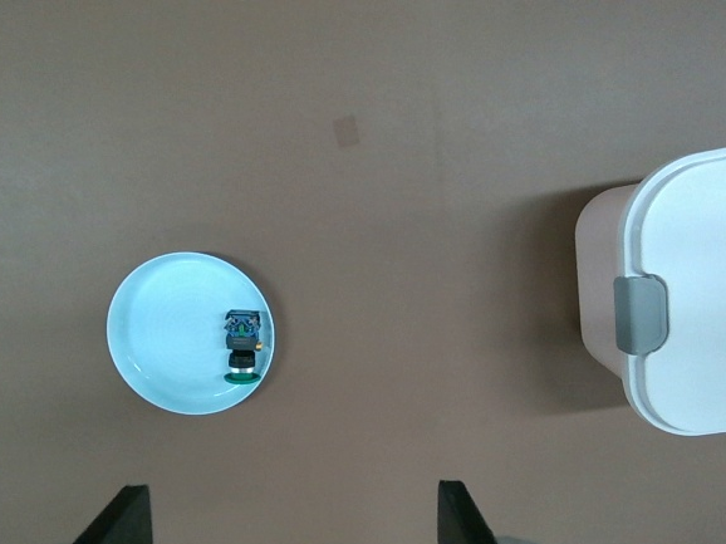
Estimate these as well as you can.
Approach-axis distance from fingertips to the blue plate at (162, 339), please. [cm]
38.7 centimetres
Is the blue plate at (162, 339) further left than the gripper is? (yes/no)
Yes
